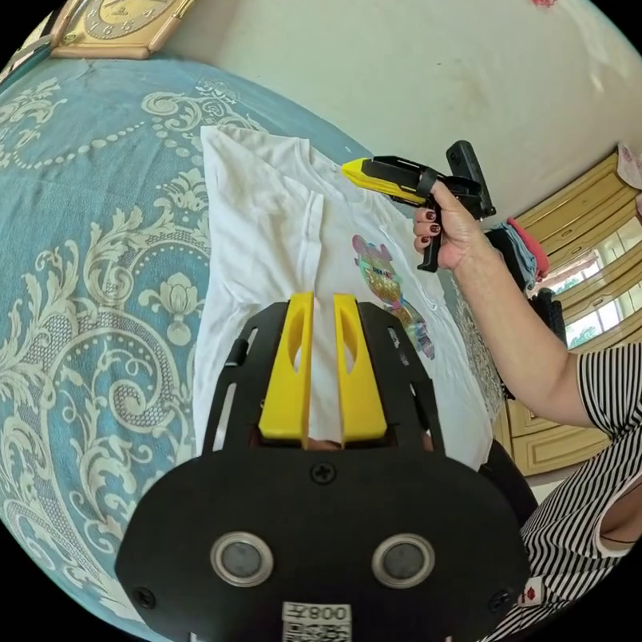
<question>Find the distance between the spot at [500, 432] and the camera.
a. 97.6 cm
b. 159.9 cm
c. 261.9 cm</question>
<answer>b.</answer>
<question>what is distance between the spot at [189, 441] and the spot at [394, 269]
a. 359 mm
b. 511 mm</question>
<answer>b.</answer>
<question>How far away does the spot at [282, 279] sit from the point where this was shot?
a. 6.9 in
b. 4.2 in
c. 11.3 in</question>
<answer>c.</answer>
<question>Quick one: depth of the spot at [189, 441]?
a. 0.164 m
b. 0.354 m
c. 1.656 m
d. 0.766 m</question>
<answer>a.</answer>
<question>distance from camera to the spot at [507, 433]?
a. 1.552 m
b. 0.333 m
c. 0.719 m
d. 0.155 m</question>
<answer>a.</answer>
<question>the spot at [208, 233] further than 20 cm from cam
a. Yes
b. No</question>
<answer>a.</answer>
